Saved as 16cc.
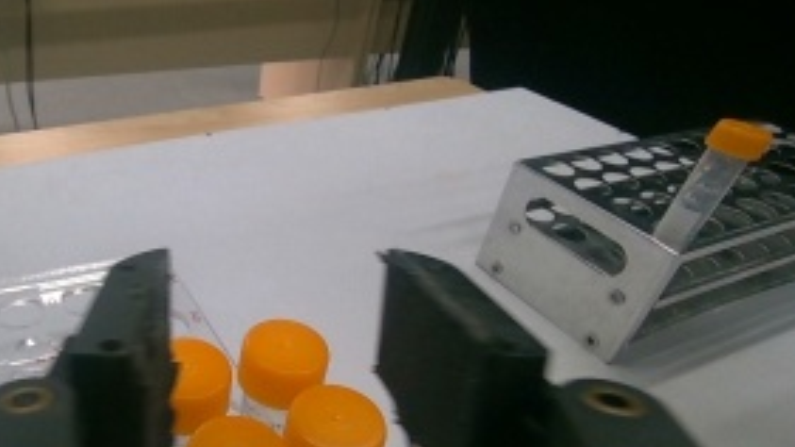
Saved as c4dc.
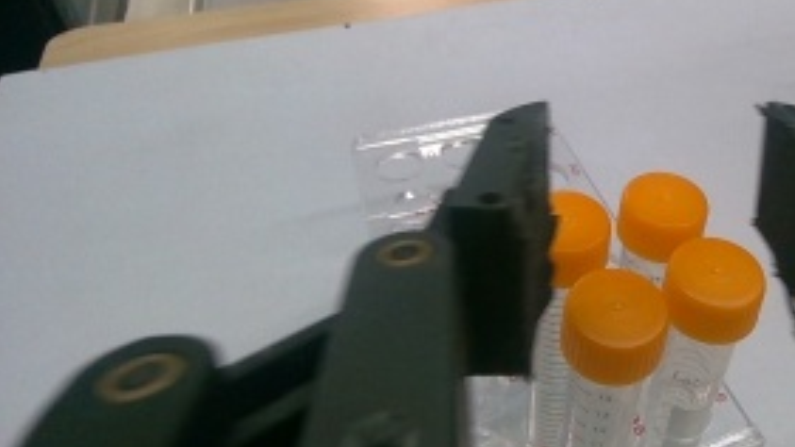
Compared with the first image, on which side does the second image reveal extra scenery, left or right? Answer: left
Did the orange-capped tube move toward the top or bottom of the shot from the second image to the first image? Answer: bottom
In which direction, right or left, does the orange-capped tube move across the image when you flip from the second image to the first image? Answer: left
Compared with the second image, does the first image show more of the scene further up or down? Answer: up
